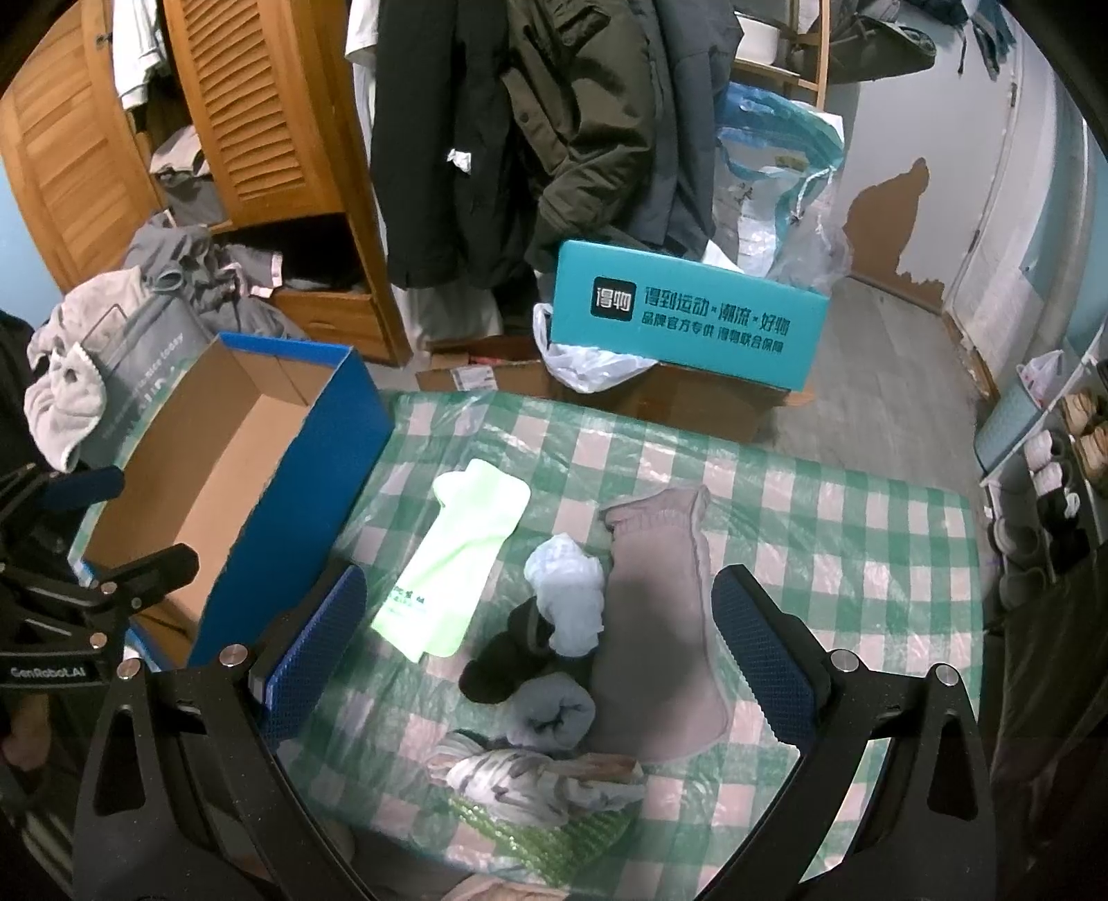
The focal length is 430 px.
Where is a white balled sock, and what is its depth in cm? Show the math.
Pixel: (568, 597)
Edge pixels: (536, 607), (605, 583)
Size in pixels = sqrt((605 - 536)^2 + (607 - 583)^2) = 73 px
True size ≈ 4.8 cm
Distance = focal length * true size / size in pixels = 430 * 4.8 / 73 = 28.3 cm
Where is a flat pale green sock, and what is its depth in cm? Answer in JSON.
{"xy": [458, 562], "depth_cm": 32.3}
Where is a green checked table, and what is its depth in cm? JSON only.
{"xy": [832, 527], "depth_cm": 32.0}
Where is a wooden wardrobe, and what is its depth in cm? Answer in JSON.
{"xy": [257, 139], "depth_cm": 51.6}
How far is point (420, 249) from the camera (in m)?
0.549
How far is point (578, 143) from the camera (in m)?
0.398
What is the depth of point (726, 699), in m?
0.262
